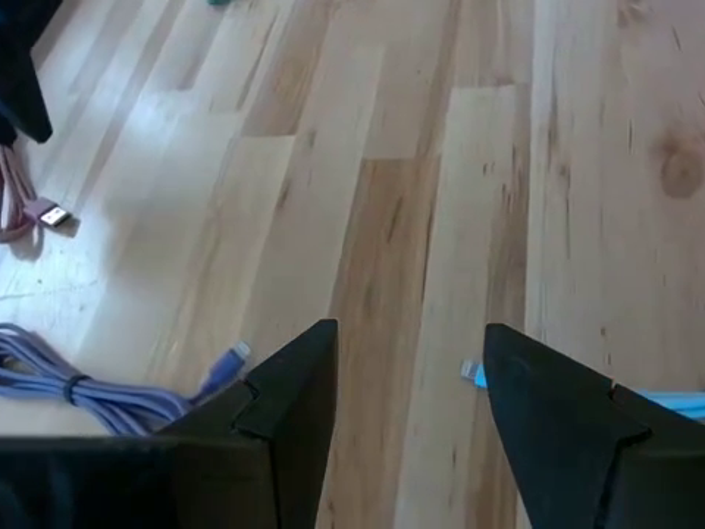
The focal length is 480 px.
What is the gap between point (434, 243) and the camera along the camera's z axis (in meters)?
0.228

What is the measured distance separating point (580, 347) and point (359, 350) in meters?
0.093

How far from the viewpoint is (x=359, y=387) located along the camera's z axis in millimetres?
205

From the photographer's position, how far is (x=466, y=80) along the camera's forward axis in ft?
0.889

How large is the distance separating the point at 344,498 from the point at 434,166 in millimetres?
163

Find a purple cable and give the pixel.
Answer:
(71, 390)

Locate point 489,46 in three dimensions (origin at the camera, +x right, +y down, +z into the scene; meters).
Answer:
(0.081, -0.129, 0.278)

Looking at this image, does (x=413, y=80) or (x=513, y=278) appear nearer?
(x=513, y=278)

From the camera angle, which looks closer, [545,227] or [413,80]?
[545,227]

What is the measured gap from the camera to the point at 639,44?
24.9 cm

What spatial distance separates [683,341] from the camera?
0.177 metres

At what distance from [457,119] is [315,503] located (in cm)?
22.2

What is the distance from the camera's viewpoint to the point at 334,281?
233 mm

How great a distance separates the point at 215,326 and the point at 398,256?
0.098m

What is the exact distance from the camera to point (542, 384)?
0.075 m

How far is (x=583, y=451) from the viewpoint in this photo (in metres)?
0.065

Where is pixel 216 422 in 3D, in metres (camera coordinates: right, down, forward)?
(-0.018, 0.021, 0.063)

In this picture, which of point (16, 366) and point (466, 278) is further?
point (16, 366)
